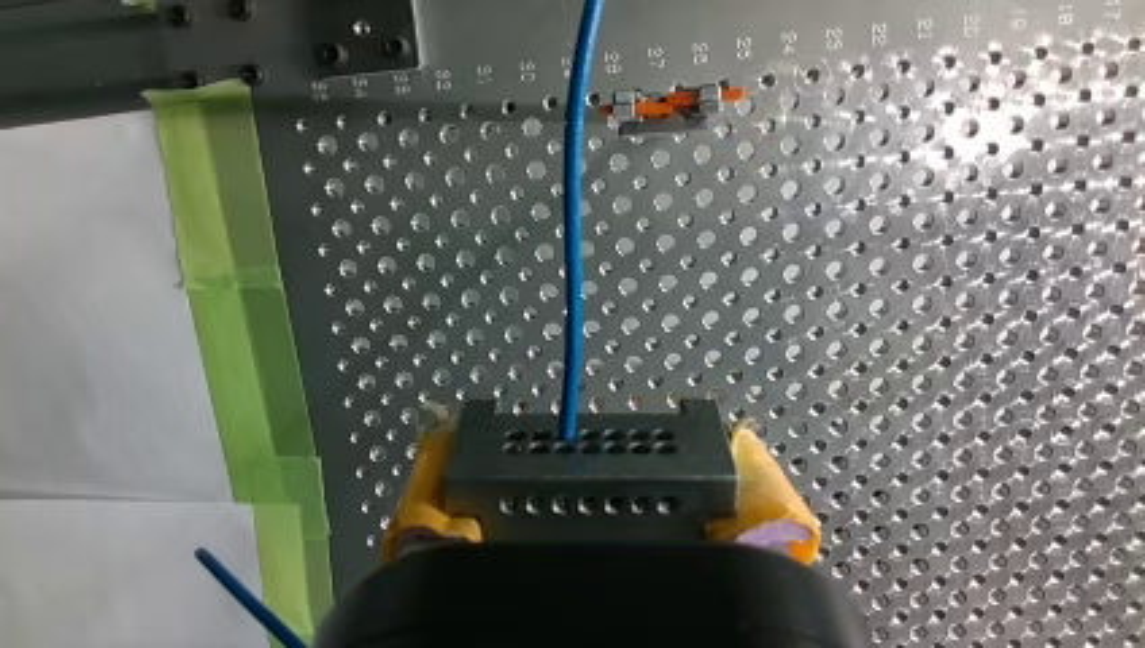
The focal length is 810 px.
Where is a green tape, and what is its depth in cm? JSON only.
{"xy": [209, 136], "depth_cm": 39.8}
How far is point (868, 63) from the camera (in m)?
0.37
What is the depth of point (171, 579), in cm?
46.6
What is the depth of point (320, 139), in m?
0.40
